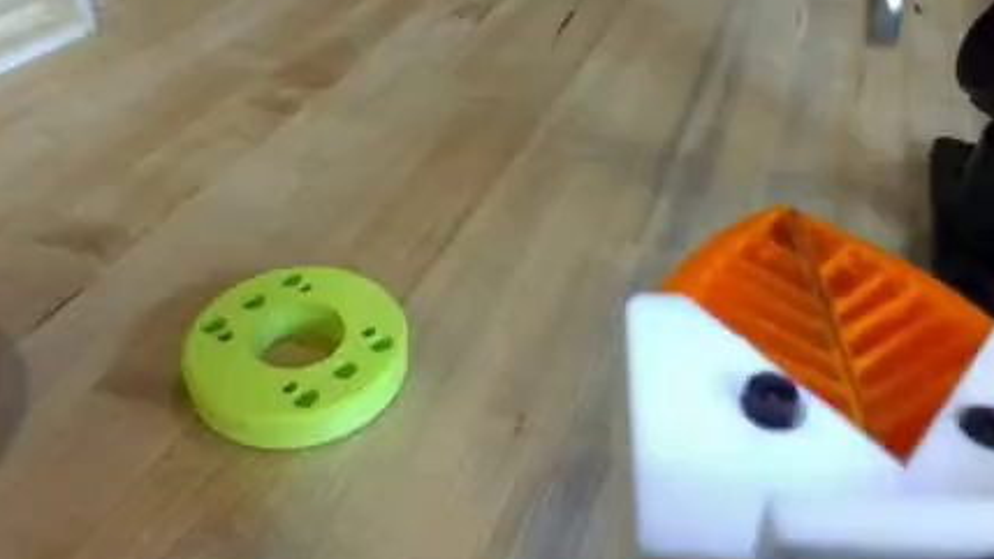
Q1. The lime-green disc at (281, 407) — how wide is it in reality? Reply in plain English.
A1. That'd be about 8.7 centimetres.

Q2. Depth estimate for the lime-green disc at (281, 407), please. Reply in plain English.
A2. That's 31.8 centimetres.

